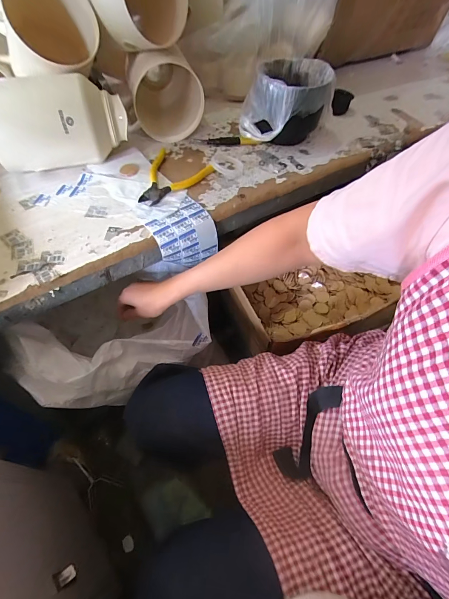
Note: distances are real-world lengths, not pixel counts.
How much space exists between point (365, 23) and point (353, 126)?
1.031 ft

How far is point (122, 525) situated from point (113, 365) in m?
0.575

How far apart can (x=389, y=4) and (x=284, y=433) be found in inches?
41.56

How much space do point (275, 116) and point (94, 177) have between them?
364 millimetres

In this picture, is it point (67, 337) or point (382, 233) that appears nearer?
point (382, 233)

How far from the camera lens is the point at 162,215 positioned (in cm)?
51.2

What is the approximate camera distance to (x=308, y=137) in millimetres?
699

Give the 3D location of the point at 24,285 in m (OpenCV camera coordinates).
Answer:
(-0.282, -0.017, 0.411)

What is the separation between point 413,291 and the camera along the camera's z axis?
0.244m

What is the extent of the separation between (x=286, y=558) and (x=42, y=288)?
464mm

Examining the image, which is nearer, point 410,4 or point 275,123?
point 275,123

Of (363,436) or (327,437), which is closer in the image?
(363,436)

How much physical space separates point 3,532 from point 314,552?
455 mm

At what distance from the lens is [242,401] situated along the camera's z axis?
428mm

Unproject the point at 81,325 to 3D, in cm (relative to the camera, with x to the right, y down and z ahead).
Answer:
(-35.1, 6.7, 71.2)

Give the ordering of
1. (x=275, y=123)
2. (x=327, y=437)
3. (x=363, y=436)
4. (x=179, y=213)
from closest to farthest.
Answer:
(x=363, y=436) < (x=327, y=437) < (x=179, y=213) < (x=275, y=123)

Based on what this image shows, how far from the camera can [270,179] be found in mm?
604

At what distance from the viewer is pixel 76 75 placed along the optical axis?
0.508 metres

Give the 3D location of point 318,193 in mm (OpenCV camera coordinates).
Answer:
(192, -215, 662)

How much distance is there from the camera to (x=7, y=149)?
1.651 feet

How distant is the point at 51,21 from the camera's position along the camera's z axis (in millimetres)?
601

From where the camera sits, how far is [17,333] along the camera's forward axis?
18.96 inches

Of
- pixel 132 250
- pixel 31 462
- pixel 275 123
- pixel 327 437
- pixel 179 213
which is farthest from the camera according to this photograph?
pixel 31 462
